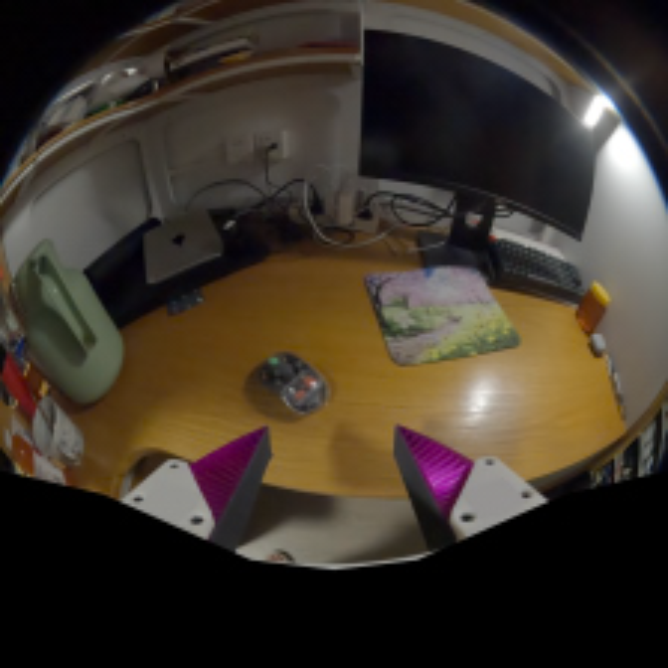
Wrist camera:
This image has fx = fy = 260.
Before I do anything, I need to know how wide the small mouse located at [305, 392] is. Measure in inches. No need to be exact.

2 in

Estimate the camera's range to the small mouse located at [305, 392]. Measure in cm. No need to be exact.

31 cm

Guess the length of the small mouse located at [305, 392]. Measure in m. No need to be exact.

0.09 m

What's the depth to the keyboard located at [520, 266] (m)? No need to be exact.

0.47 m

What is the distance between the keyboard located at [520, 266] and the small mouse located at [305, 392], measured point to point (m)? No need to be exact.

0.53 m

